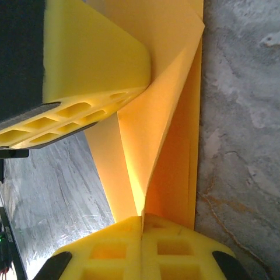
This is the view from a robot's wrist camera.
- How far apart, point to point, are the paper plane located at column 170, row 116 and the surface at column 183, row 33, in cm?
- 2.9cm
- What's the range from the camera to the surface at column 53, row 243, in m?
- 0.215m
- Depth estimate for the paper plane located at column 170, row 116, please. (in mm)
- 82mm
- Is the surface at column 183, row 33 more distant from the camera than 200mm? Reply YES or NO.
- NO
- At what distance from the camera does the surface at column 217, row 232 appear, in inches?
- 3.0in
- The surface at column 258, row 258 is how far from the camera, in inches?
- 2.5in
